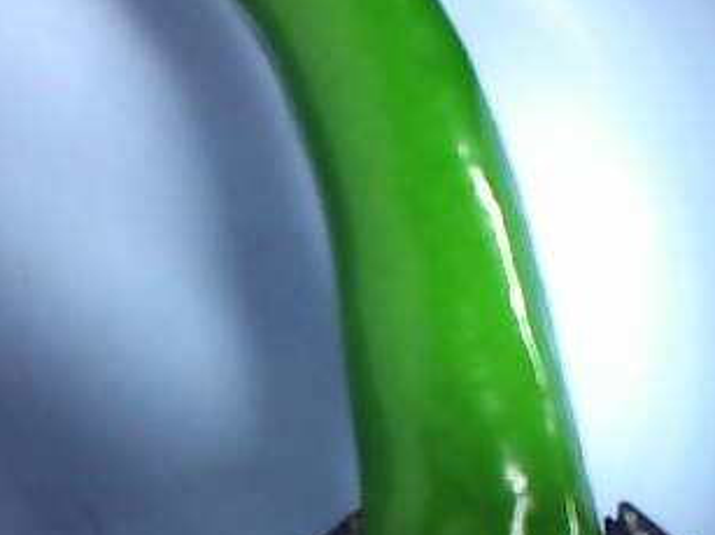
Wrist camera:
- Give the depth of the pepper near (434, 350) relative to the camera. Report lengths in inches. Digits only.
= 4.6
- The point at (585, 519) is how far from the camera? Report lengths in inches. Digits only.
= 4.4
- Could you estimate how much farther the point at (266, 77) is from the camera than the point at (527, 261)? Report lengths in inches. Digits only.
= 4.3
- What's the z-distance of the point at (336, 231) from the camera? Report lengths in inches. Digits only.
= 5.1
